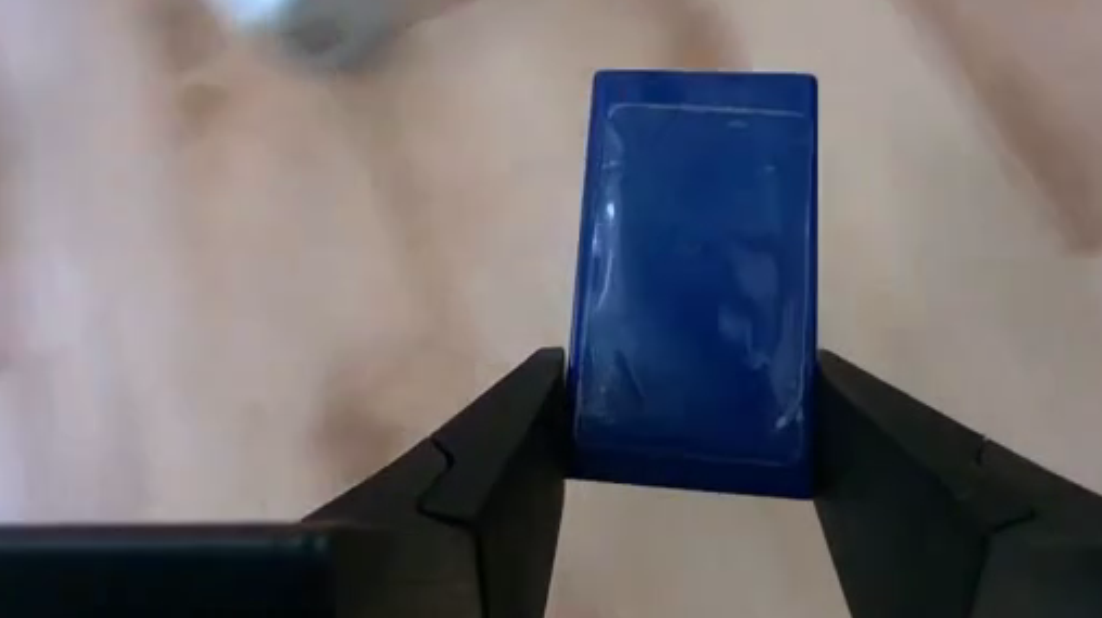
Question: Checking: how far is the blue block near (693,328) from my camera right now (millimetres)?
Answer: Approximately 99 mm.

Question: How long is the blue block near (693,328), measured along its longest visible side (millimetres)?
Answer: Probably 60 mm.

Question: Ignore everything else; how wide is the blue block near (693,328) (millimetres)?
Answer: About 33 mm.

